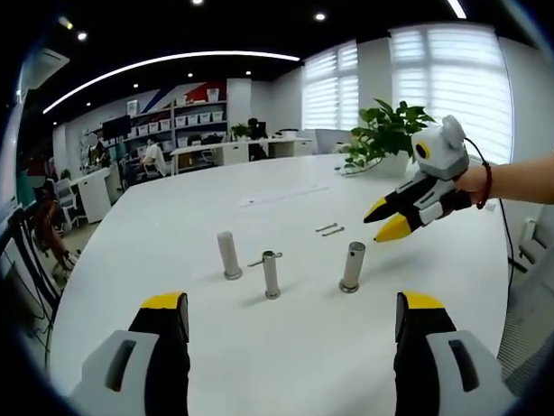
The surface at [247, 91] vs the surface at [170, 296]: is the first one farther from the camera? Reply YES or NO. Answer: YES
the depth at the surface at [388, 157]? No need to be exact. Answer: approx. 0.7 meters
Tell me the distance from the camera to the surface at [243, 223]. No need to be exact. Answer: approx. 0.4 meters
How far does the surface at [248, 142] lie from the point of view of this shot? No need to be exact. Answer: approx. 3.0 meters
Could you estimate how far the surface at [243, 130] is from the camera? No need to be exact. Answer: approx. 3.2 meters
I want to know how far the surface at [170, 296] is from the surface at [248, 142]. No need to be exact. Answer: approx. 3.2 meters
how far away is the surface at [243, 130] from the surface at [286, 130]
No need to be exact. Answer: approx. 1.1 meters
